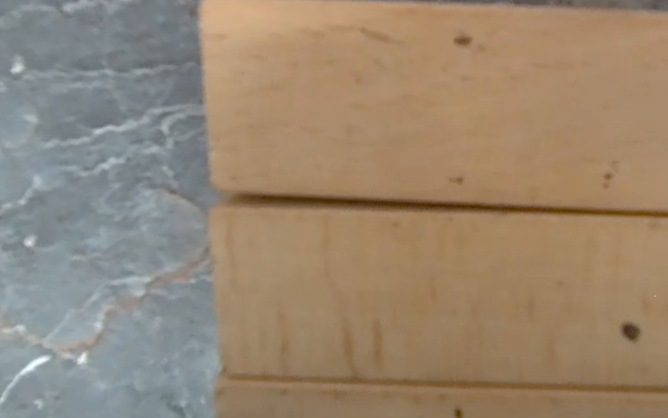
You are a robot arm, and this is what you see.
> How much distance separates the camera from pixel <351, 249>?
About 0.078 m
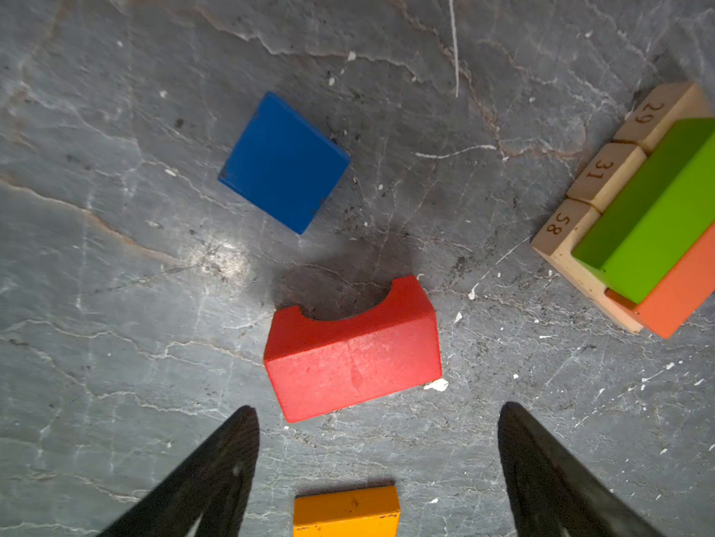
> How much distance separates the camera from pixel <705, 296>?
About 0.117 m
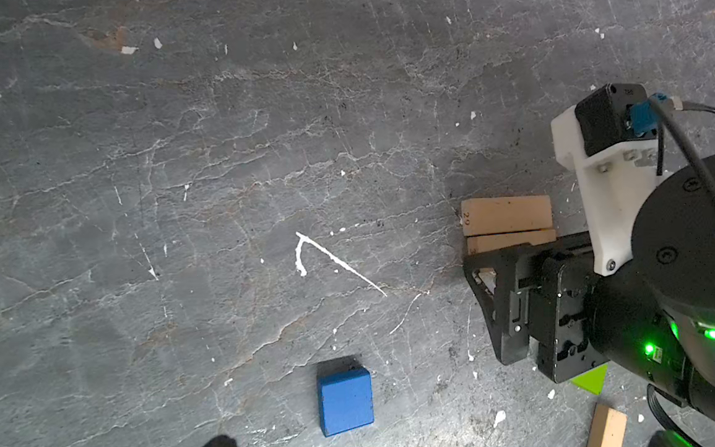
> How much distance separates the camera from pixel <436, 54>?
About 0.305 m
